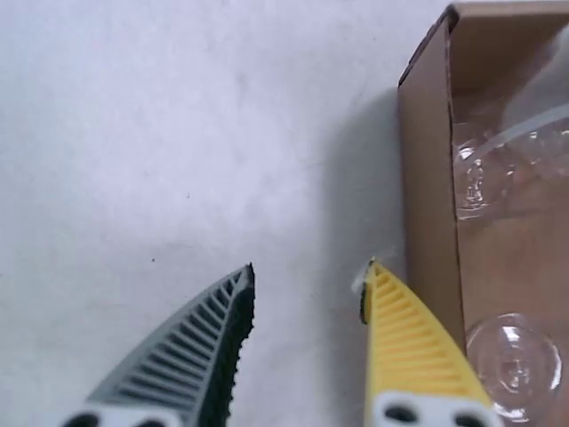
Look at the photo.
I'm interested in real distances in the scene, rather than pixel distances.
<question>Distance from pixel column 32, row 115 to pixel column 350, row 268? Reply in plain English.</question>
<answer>From pixel column 350, row 268 to pixel column 32, row 115 it is 14.5 cm.</answer>
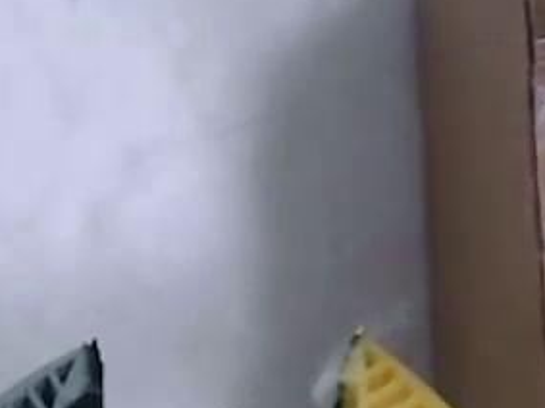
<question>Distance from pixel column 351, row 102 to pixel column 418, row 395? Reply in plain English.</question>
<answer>From pixel column 418, row 395 to pixel column 351, row 102 it is 6.9 cm.</answer>
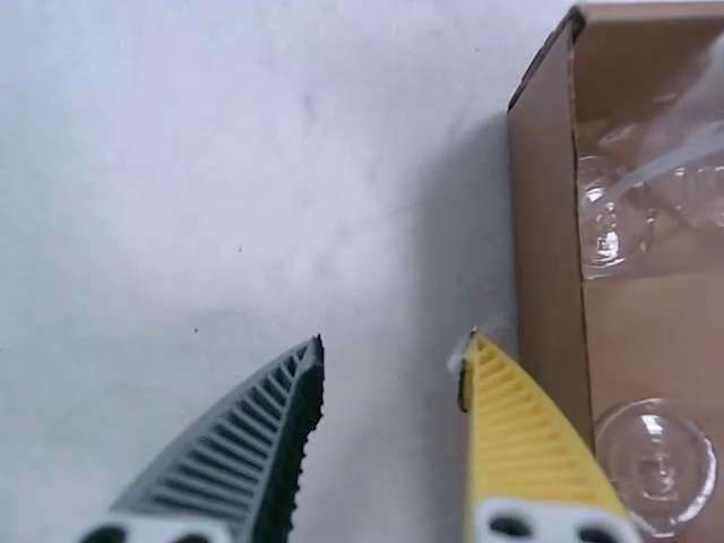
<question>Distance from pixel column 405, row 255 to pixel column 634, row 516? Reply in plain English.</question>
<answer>From pixel column 634, row 516 to pixel column 405, row 255 it is 10.7 cm.</answer>
